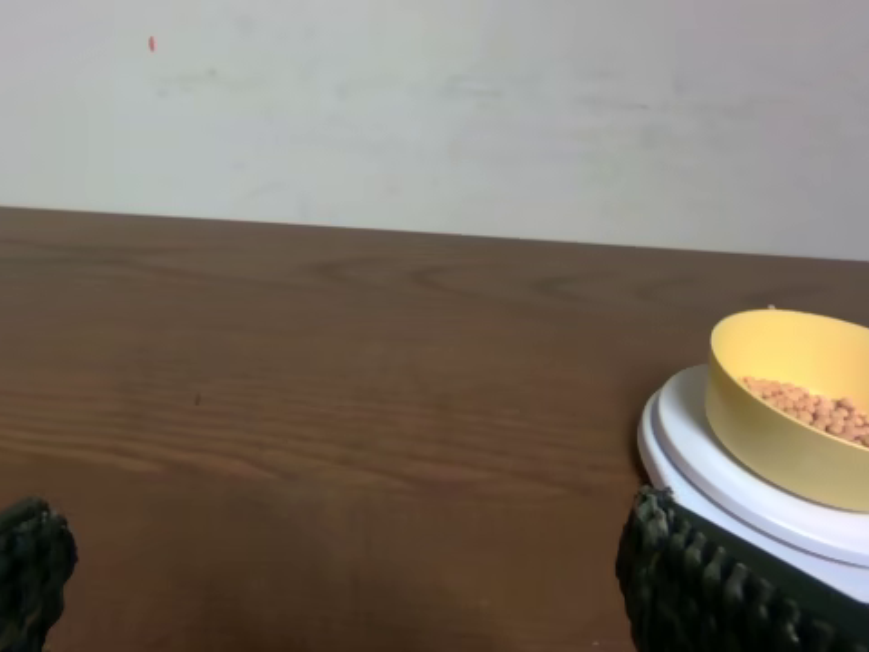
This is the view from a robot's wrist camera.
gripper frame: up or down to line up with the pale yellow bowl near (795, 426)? To aim directly at the pale yellow bowl near (795, 426), the end effector must shift, in its own frame, down.
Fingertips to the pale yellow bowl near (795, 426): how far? Around 9.8 inches to the pale yellow bowl near (795, 426).
